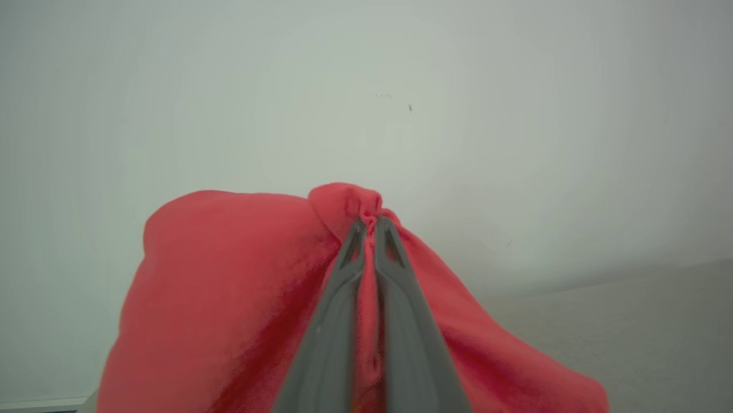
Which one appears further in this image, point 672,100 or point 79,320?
point 79,320

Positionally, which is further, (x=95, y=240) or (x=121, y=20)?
(x=95, y=240)

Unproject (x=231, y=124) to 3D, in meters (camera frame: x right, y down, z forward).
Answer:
(-0.180, -0.126, 0.369)

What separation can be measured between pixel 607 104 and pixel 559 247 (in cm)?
25.2

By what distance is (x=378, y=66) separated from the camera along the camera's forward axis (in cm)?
35.5

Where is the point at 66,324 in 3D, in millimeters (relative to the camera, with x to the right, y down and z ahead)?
(-551, 195, 480)

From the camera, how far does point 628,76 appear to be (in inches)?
15.18

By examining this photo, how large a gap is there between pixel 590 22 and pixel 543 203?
0.263m

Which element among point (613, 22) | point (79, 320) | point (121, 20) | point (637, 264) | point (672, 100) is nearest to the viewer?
point (121, 20)

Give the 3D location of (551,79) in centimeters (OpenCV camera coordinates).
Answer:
(26.1, -19.6, 38.0)

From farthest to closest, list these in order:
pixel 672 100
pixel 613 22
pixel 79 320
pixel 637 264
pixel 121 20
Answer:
pixel 637 264 → pixel 79 320 → pixel 672 100 → pixel 613 22 → pixel 121 20

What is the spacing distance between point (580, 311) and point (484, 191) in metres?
0.218

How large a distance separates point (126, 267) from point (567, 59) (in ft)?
2.423

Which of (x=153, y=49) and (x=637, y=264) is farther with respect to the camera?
(x=637, y=264)

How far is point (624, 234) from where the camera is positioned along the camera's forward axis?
516 millimetres

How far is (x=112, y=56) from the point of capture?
1.054 feet

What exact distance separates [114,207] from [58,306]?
0.251 metres

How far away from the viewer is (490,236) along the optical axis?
19.16 inches

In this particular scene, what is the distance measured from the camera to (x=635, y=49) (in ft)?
1.209

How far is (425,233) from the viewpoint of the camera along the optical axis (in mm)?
470

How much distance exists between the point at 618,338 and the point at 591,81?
352mm

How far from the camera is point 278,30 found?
32.7 cm

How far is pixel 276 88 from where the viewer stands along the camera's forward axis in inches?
13.99
